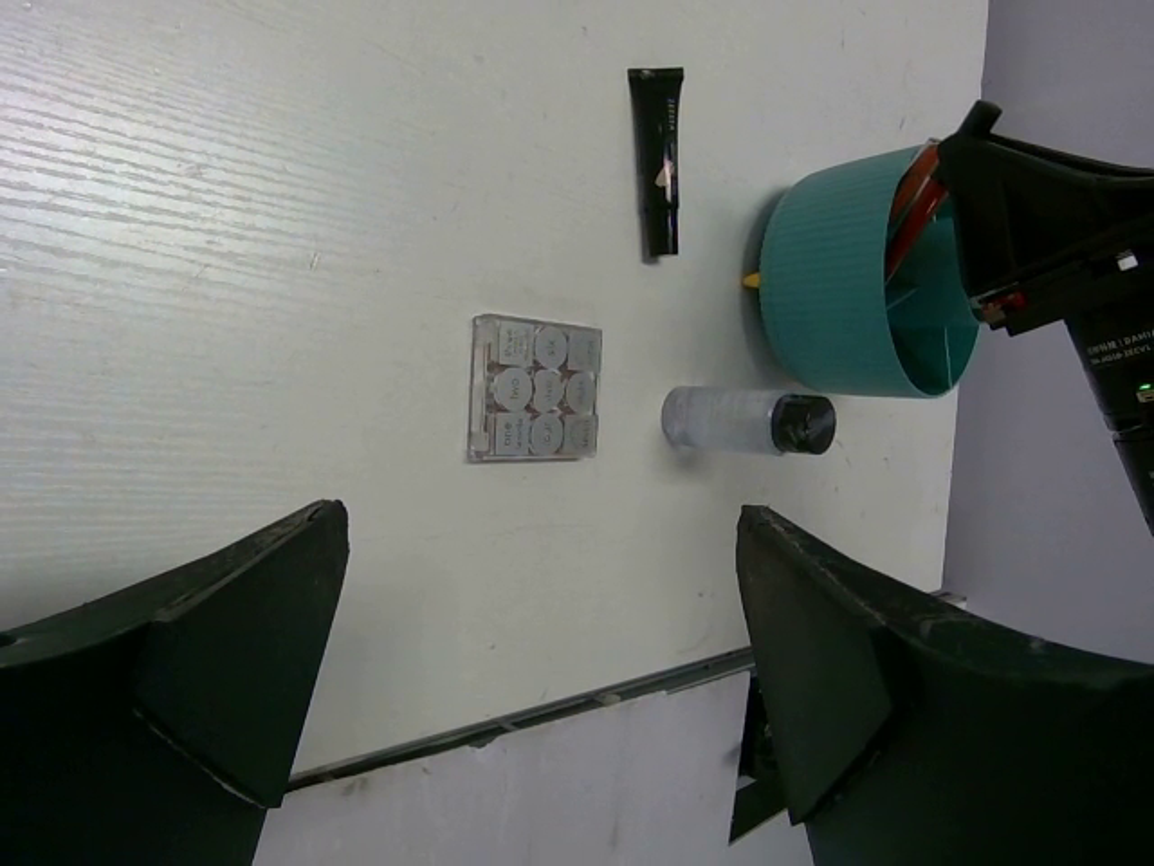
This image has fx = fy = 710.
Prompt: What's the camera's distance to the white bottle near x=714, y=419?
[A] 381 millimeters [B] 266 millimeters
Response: A

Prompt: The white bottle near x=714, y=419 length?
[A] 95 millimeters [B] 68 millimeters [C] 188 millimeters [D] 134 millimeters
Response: A

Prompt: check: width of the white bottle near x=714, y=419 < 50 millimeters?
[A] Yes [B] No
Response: A

